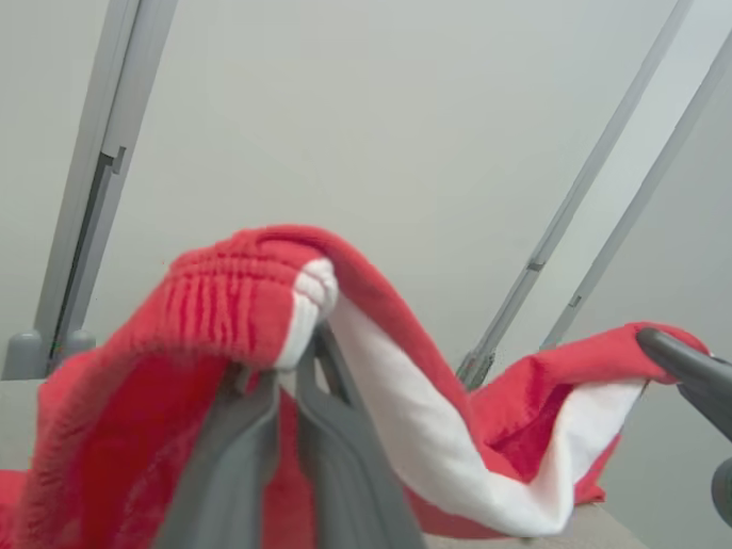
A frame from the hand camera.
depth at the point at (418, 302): 43.7 inches.
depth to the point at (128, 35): 21.3 inches.
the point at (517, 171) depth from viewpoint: 43.4 inches.
